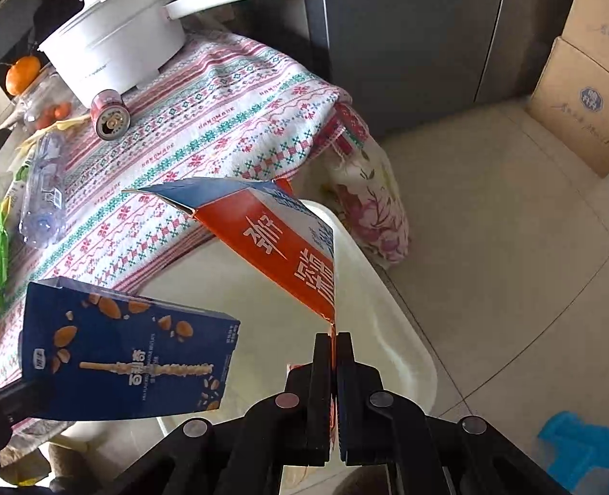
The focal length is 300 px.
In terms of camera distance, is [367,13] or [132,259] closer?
[132,259]

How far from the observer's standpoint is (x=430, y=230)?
51.2 cm

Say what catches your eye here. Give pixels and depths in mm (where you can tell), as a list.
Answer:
- torn orange-red carton [282, 244]: 103 mm
- white bin [379, 312]: 215 mm
- dark fridge [408, 13]

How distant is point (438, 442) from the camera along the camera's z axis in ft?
0.197

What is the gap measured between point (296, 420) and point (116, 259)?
8.48 inches

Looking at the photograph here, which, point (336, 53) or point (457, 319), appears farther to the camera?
point (457, 319)

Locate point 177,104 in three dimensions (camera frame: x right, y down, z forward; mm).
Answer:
(-156, -173, 305)

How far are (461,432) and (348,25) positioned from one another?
18.82 inches

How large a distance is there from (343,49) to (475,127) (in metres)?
0.443

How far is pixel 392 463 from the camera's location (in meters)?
0.057

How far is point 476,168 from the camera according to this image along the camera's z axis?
56.3 cm

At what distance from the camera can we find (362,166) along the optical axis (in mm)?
296

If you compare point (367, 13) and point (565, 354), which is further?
point (565, 354)

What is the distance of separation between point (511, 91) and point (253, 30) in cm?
72.9

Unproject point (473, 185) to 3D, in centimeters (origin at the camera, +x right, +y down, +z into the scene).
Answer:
(35.2, -13.6, 54.4)

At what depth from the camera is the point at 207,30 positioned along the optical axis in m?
0.447

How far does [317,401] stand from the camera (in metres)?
0.077

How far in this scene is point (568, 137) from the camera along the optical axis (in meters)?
0.548
